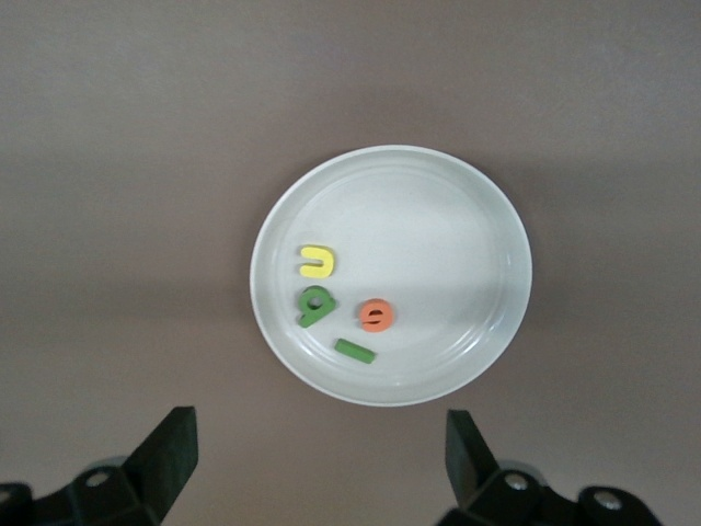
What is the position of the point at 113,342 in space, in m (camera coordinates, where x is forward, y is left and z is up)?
(0.345, 0.197, -0.064)

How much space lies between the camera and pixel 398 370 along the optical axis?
341 millimetres

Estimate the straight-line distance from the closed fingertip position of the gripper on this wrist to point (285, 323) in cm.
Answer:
16.7

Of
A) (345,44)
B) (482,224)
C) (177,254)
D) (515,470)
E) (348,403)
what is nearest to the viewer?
(515,470)

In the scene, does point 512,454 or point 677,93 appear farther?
point 512,454

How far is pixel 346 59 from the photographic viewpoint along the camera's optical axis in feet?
0.900

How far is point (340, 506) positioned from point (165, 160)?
342mm

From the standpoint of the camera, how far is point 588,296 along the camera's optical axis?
32.7cm

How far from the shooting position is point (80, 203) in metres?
0.307

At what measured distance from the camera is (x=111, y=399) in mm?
363

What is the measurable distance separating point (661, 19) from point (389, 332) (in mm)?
275

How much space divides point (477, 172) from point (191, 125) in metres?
0.194

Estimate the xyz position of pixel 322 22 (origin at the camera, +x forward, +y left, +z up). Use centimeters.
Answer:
(26.7, 2.0, 15.4)

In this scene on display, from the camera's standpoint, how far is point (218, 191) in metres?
0.303

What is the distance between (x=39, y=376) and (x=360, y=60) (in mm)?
363

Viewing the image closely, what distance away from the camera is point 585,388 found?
0.354 metres

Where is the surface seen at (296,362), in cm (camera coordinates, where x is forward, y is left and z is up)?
(32.5, 4.4, -7.5)

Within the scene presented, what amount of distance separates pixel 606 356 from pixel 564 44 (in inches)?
9.45

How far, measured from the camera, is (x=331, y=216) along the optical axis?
0.997ft

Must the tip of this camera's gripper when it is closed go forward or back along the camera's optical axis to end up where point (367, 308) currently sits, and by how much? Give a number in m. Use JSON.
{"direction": "forward", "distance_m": 0.158}

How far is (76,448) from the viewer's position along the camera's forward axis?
15.01 inches

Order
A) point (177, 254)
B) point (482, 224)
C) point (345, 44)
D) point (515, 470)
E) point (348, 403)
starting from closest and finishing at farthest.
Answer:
1. point (515, 470)
2. point (345, 44)
3. point (482, 224)
4. point (177, 254)
5. point (348, 403)

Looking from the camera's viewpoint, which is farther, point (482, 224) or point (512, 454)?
point (512, 454)

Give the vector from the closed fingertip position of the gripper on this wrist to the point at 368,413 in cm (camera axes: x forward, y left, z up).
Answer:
(20.2, -2.4, -6.9)

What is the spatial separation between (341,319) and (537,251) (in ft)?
0.514

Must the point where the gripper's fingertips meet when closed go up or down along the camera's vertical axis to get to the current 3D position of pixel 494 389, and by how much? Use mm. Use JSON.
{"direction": "down", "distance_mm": 45}

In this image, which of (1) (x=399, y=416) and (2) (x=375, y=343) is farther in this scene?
(1) (x=399, y=416)
